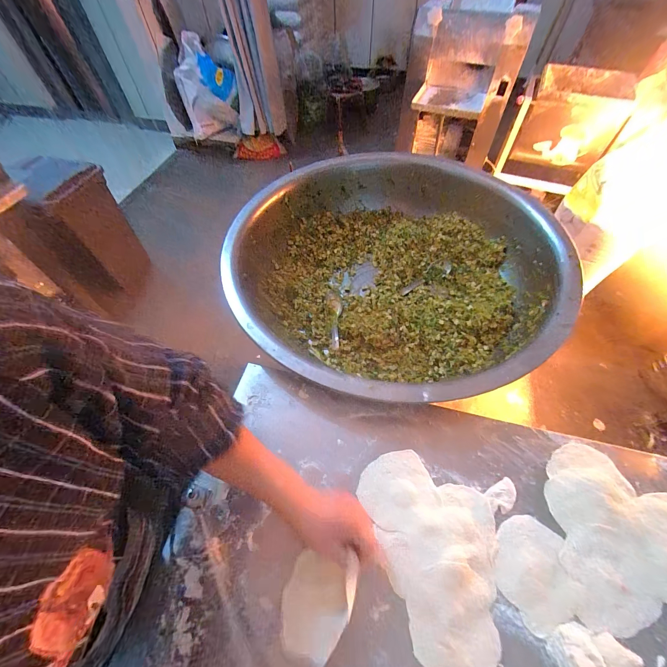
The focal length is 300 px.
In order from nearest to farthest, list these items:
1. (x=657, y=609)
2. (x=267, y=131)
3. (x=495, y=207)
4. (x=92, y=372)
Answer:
1. (x=92, y=372)
2. (x=657, y=609)
3. (x=495, y=207)
4. (x=267, y=131)

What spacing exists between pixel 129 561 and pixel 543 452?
1.892 feet

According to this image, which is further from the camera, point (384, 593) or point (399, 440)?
point (399, 440)

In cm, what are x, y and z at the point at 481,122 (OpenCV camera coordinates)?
(80.0, -114.3, 164.9)

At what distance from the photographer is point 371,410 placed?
51.0cm

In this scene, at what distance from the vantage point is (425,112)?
1576 millimetres

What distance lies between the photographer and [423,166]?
2.894 feet

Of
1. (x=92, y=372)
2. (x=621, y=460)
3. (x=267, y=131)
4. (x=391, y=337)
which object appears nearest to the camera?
(x=92, y=372)

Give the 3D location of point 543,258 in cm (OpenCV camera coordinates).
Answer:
(47.0, -16.8, 68.1)

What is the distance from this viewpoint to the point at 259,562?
39.7cm

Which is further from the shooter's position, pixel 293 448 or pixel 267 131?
pixel 267 131

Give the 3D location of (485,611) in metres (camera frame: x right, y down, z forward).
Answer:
(0.181, 0.330, 0.362)

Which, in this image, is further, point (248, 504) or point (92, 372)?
point (248, 504)

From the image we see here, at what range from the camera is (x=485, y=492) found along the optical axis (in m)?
0.44

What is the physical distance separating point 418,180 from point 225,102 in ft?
6.62

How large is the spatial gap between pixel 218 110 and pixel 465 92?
169.2 cm

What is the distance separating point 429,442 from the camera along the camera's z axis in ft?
1.57

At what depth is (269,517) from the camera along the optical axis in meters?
0.42

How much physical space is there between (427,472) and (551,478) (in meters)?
0.18

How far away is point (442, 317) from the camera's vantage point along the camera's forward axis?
69.6cm

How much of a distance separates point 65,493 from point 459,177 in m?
1.01

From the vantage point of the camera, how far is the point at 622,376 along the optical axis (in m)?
1.44

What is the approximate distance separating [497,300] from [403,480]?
0.49m
